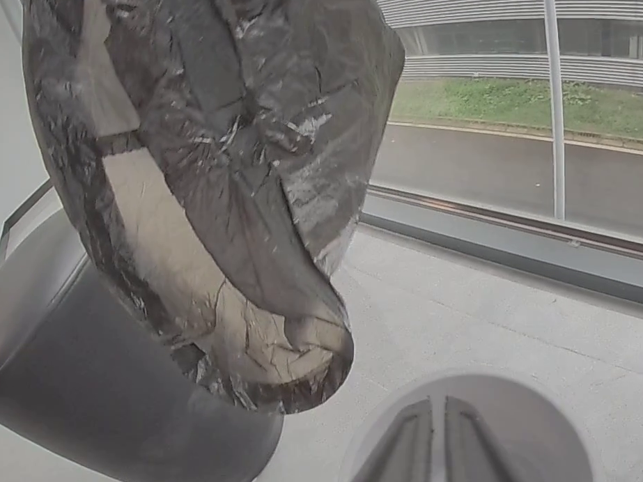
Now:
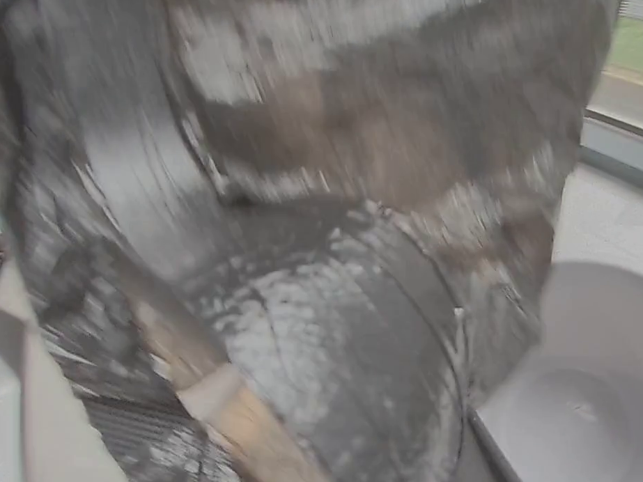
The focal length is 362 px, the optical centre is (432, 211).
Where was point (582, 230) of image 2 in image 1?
[474, 324]
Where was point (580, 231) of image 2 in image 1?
[471, 326]
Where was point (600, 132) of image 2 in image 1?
[476, 226]
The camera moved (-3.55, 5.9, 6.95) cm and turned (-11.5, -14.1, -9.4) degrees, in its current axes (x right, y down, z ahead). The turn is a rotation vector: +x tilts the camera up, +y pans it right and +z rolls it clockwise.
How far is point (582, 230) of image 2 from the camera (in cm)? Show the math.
Same point in image 1: (474, 324)
Lens distortion: too large to triangulate
Depth ≈ 56.3 cm
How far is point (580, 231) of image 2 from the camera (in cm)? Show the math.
Same point in image 1: (471, 326)
Lens distortion: too large to triangulate
Depth ≈ 56.2 cm
